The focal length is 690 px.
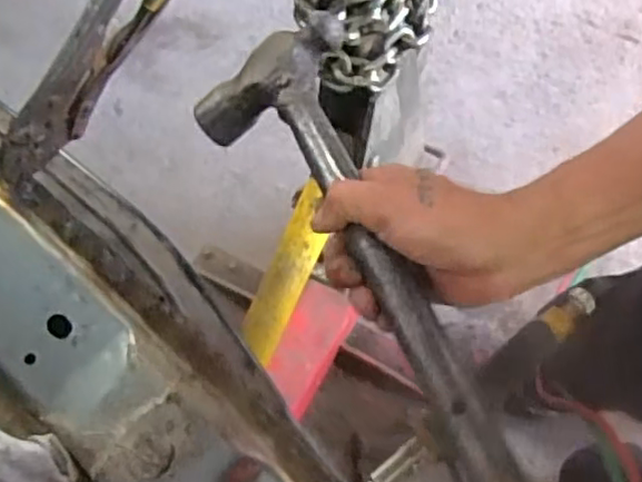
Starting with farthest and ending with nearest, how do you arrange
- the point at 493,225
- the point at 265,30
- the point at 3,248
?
the point at 265,30
the point at 3,248
the point at 493,225

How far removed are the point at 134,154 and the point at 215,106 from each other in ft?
3.415

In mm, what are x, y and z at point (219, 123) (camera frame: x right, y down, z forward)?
(-73, -86, 510)

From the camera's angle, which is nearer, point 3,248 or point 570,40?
point 3,248

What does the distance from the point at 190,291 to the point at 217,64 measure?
41.56 inches

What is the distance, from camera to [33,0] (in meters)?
1.683

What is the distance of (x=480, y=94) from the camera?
4.992ft

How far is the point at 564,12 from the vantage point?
5.164 ft

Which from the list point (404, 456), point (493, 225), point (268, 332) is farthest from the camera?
point (268, 332)

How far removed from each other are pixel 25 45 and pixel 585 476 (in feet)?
4.936

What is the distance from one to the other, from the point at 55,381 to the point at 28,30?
4.609 ft

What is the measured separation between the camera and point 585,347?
0.518m

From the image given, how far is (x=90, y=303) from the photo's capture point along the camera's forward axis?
0.518 metres

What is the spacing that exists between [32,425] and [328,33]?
13.95 inches

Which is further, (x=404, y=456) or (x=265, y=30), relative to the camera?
(x=265, y=30)

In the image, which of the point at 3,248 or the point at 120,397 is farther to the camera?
the point at 3,248

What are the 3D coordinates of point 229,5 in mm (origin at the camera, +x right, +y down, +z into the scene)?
(-206, -536, 1603)

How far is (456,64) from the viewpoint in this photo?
5.130ft

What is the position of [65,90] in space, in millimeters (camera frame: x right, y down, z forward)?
(-196, -115, 545)

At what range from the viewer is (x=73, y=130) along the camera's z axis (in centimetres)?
58.1

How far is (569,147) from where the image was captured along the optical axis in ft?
4.553

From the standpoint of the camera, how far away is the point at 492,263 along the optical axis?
0.368 m

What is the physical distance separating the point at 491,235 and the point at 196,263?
0.981 meters
